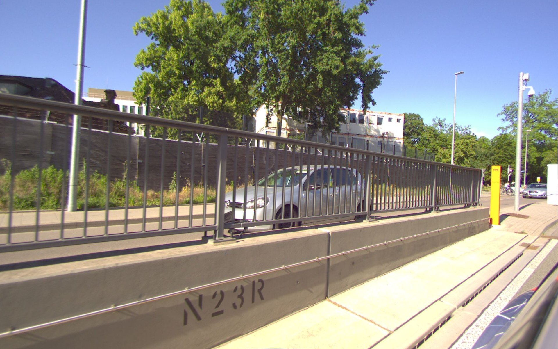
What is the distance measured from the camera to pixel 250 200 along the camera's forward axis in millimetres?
5421

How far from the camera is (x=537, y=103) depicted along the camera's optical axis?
6600 centimetres

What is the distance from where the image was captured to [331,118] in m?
22.7

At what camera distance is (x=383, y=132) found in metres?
34.1

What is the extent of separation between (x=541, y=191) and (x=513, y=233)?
25951 mm

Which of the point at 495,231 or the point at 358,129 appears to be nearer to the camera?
the point at 495,231

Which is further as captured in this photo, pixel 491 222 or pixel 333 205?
pixel 491 222

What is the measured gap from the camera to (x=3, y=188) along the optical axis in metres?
7.45

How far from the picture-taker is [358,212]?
683 centimetres

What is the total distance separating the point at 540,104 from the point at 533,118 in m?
8.52

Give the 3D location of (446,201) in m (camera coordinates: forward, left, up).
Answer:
(6.22, -3.68, -0.63)

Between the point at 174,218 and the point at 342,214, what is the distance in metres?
4.33

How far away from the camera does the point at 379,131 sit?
34007 millimetres

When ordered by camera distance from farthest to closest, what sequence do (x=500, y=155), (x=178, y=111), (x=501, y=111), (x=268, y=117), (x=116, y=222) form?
(x=501, y=111) > (x=500, y=155) > (x=178, y=111) > (x=268, y=117) > (x=116, y=222)

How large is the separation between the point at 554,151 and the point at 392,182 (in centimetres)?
7787

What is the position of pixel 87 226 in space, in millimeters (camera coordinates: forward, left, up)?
(6190, 4025, -1153)

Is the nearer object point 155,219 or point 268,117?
point 155,219

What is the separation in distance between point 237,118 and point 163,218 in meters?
29.1

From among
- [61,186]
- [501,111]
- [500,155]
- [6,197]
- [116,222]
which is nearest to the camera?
[116,222]

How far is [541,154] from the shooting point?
61854 millimetres

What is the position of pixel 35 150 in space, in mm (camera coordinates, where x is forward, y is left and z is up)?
(8302, 6885, 568)

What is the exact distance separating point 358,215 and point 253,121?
33964 mm

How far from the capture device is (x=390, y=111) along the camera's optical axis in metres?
34.3
